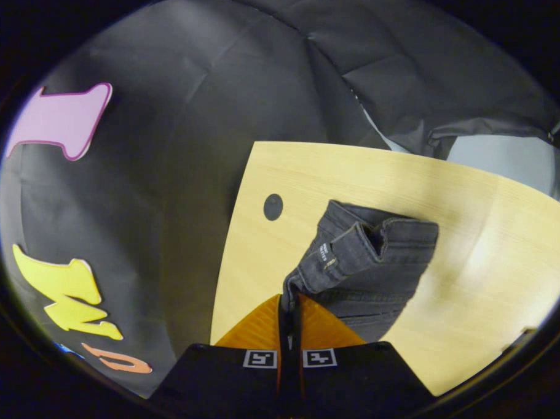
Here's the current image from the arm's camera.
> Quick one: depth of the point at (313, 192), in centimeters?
33.3 centimeters
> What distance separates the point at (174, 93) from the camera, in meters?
0.292 meters
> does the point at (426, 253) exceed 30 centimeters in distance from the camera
no
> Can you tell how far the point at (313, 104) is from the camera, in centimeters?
45.5 centimeters
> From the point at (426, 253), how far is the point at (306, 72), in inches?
20.6 inches
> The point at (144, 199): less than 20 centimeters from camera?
no
